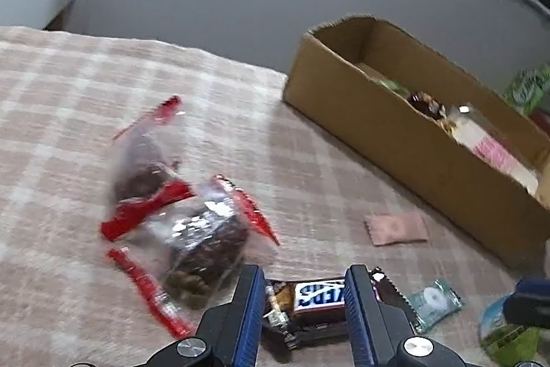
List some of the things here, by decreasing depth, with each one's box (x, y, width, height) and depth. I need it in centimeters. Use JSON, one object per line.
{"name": "pink candy packet", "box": [365, 211, 64, 35], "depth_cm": 24.7}
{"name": "clear red snack bag", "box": [101, 96, 92, 145], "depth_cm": 17.2}
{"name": "clear red snack bag", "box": [140, 176, 139, 123], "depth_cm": 16.6}
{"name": "brown chocolate bar", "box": [262, 268, 154, 83], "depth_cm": 16.3}

